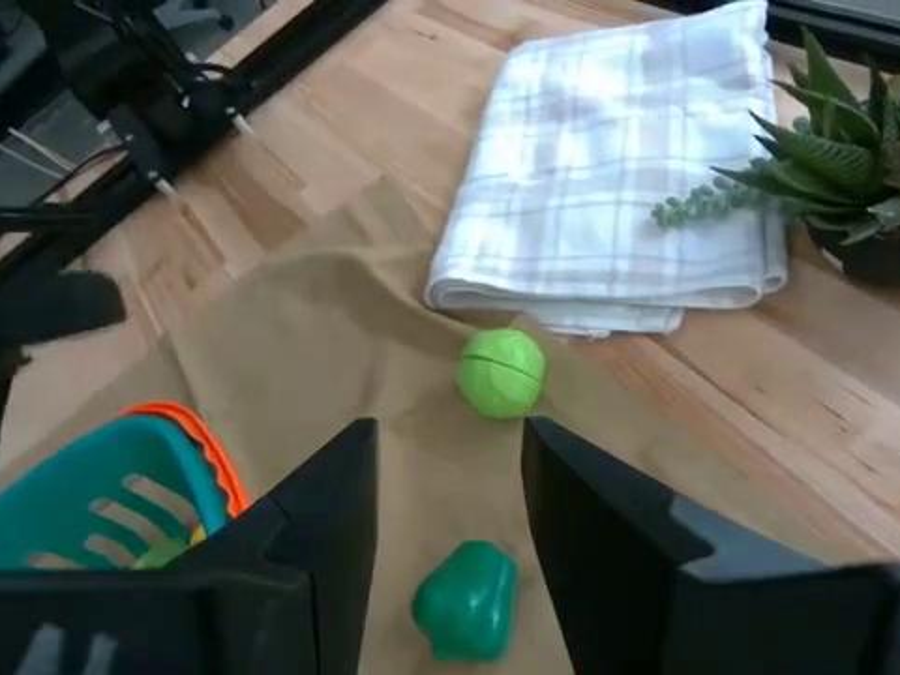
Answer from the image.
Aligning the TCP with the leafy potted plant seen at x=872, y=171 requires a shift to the right.
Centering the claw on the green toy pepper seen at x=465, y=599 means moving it 0.8 inches right and 6.1 inches down.
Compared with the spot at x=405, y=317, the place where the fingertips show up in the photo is lower.
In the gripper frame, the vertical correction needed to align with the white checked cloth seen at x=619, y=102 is 2.4 inches up.
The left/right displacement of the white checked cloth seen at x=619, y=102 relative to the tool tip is 5.7 inches right.
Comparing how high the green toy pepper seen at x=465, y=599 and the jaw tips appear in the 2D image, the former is lower.
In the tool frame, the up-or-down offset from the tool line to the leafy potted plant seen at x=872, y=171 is 1.2 inches up.
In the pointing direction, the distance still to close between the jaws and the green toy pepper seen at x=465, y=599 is 4.8 inches.
